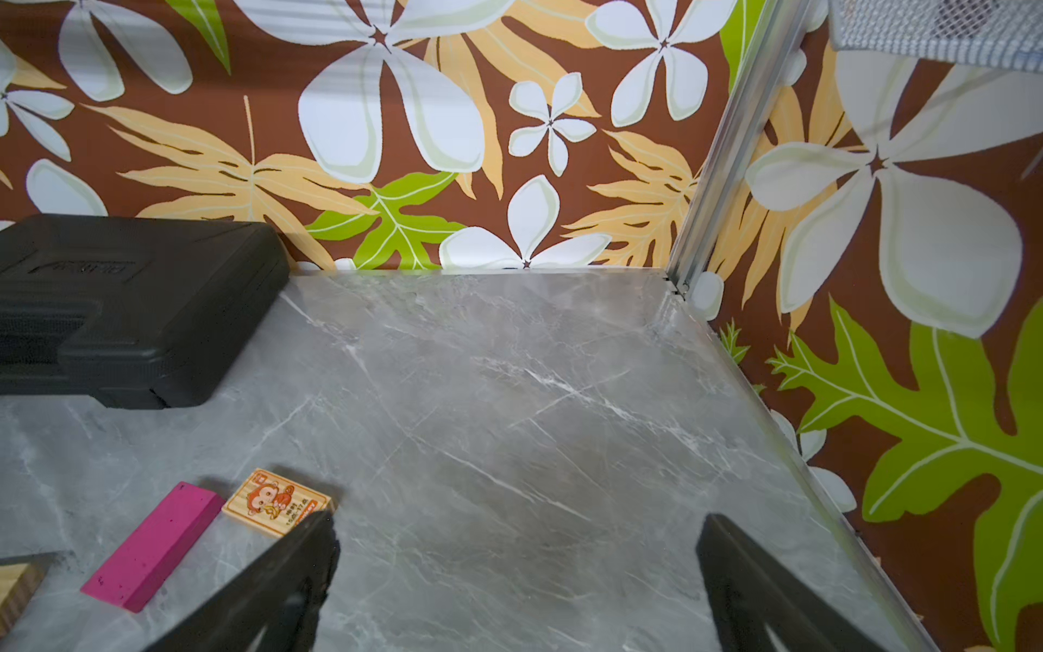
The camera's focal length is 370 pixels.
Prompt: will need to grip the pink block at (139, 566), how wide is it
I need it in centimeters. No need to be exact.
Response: 3 cm

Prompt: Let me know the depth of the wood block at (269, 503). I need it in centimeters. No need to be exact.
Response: 23 cm

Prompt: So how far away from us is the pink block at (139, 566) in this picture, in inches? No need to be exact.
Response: 8 in

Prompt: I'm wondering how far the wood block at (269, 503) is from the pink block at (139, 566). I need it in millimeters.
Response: 64 mm

